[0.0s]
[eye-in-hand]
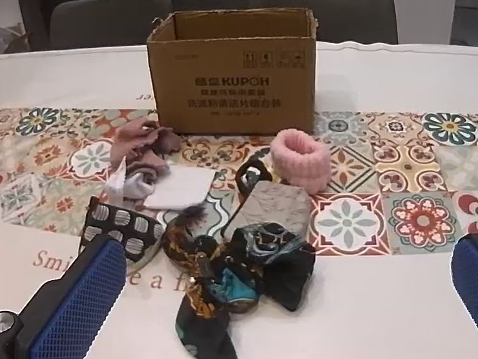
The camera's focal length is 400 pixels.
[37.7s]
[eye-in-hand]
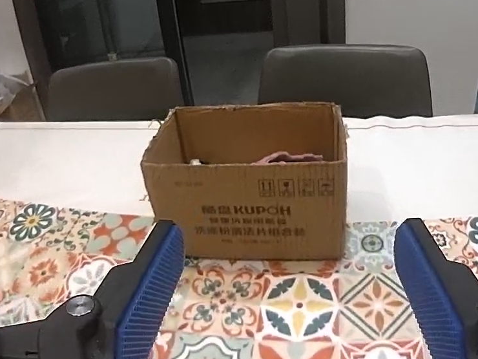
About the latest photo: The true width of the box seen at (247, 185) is 23 cm.
